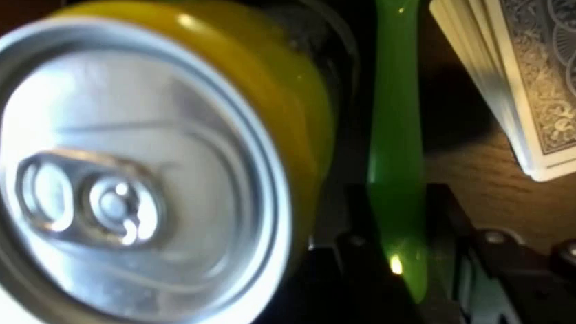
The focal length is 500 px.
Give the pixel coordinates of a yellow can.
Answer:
[284,80]

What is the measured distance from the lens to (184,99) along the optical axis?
0.072 meters

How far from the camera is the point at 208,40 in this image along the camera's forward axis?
7.0cm

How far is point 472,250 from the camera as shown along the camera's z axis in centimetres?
12.4

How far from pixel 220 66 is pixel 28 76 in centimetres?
3.1

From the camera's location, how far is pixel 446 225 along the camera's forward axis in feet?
0.466

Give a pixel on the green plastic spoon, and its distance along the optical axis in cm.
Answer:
(398, 80), 16.0 cm

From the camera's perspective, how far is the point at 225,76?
0.068m

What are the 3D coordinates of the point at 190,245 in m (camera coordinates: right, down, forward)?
(-0.016, 0.013, 0.081)

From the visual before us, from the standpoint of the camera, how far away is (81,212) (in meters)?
0.081

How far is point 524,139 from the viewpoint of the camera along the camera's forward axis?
194 mm

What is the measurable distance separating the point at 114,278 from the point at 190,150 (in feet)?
0.093

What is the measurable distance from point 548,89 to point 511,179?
0.137 ft

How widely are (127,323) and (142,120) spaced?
1.52 inches

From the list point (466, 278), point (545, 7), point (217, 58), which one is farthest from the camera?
point (545, 7)

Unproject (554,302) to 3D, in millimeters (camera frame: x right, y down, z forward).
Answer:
(50, 26, 93)

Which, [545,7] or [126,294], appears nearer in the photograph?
[126,294]

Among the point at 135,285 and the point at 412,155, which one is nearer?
the point at 135,285

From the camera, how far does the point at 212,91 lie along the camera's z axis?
0.069 metres
